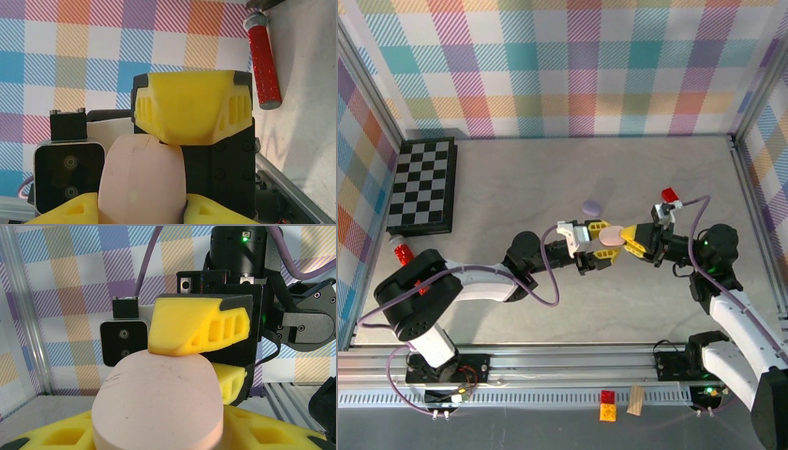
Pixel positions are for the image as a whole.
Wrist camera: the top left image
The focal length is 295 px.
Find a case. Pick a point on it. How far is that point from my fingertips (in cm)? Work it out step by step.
Where the fingertips would meet: pixel (140, 212), depth ≈ 9.3 cm
Case: pixel (140, 206), depth ≈ 8.4 cm
Ahead = object depth - fingertip depth = 8.4 - 9.3 = -0.9 cm
Right of the fingertips ≈ 0.0 cm
Down from the fingertips ≈ -0.5 cm
Straight-line distance = sqrt(ahead^2 + right^2 + down^2) = sqrt((-0.9)^2 + 0.0^2 + (-0.5)^2) = 1.0 cm
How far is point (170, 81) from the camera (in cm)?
9.9
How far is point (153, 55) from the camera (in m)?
0.797
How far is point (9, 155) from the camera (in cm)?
86.4
